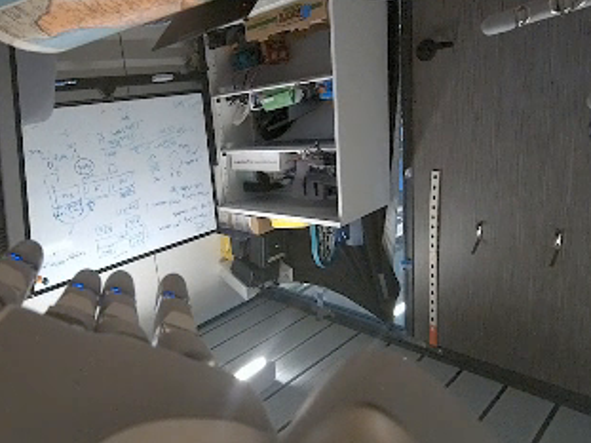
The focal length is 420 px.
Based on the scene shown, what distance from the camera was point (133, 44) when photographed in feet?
6.666

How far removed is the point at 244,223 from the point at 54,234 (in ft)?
3.550

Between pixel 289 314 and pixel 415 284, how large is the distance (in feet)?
2.965

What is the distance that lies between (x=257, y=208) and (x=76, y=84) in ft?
3.610

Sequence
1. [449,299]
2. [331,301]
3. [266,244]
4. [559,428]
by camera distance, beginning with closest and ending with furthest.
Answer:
1. [559,428]
2. [449,299]
3. [266,244]
4. [331,301]

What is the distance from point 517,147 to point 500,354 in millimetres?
914

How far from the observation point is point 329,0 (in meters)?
1.836

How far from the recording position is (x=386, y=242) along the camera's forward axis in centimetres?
243.1

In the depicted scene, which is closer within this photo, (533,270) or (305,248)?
(533,270)

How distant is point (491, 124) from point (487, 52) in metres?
0.275

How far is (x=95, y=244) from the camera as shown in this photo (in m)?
1.966

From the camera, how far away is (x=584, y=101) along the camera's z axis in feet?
5.925

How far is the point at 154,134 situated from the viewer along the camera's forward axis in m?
2.128

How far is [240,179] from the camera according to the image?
8.429ft

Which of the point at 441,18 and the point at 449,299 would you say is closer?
the point at 441,18

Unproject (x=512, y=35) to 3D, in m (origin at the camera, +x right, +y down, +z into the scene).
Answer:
(0.832, -0.682, 1.890)

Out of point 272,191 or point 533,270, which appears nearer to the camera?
point 533,270

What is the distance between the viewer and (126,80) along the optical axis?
2.005m

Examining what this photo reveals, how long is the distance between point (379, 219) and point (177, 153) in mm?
1145

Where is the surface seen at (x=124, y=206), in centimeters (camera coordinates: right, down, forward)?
(-88.5, -7.3, 204.7)

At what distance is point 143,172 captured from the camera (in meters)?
2.102

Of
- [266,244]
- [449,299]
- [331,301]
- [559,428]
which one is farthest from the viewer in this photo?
[331,301]

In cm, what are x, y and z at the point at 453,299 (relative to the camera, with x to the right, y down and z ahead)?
(76.5, 36.7, 230.6)
